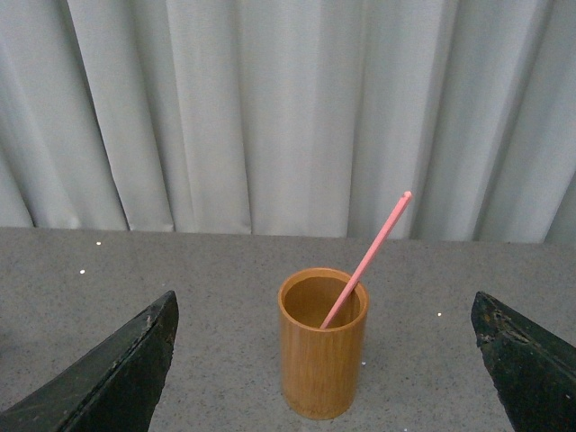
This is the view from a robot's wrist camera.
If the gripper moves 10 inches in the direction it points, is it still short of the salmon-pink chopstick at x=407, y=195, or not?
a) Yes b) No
b
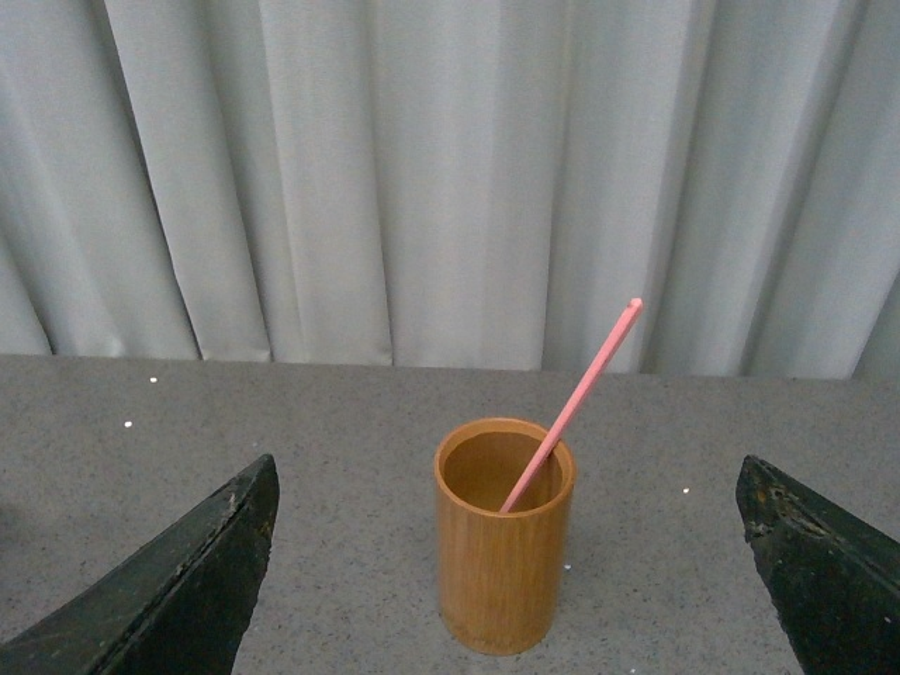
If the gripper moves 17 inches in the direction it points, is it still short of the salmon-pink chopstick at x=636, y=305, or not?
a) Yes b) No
b
